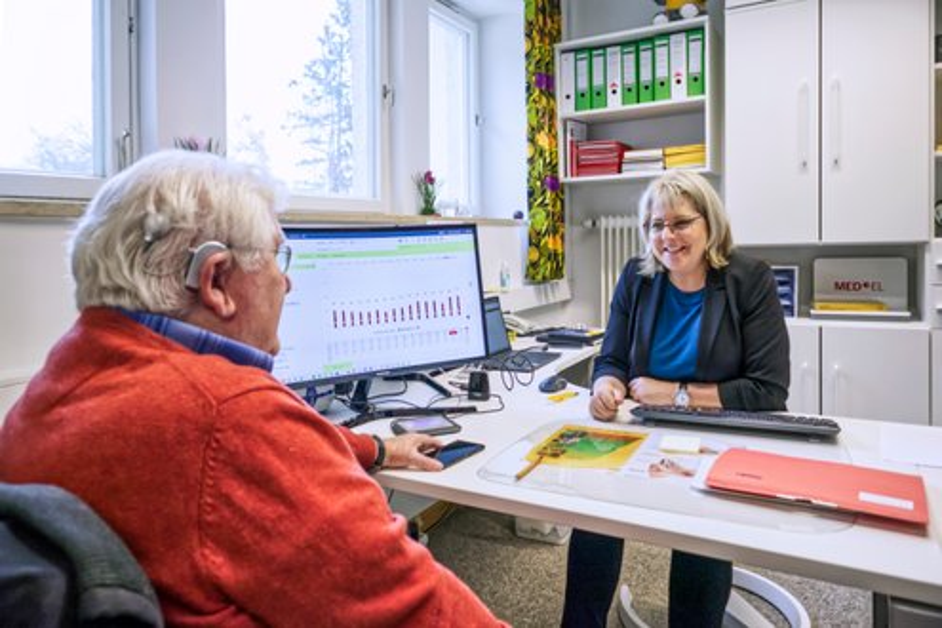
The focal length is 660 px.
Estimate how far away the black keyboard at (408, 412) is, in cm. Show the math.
Edge pixels: (340, 422), (474, 406)
Physical size ≈ 31.9 cm
Apparent size = sqrt((474 - 340)^2 + (422 - 406)^2) = 135 px
Distance = focal length * physical size / apparent size = 660 * 31.9 / 135 = 156.0 cm
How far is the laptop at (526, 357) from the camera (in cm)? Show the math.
Edge pixels: (483, 300), (550, 362)
Physical size ≈ 32.4 cm
Apparent size = sqrt((550 - 483)^2 + (362 - 300)^2) = 91 px
Distance = focal length * physical size / apparent size = 660 * 32.4 / 91 = 235.0 cm
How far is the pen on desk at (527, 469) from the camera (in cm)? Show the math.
Edge pixels: (515, 479), (542, 455)
Physical size ≈ 6.3 cm
Apparent size = sqrt((542 - 515)^2 + (479 - 455)^2) = 36 px
Distance = focal length * physical size / apparent size = 660 * 6.3 / 36 = 115.5 cm
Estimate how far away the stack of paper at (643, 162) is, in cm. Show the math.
Edge pixels: (622, 162), (664, 160)
Physical size ≈ 21.7 cm
Apparent size = sqrt((664 - 622)^2 + (162 - 160)^2) = 42 px
Distance = focal length * physical size / apparent size = 660 * 21.7 / 42 = 341.0 cm
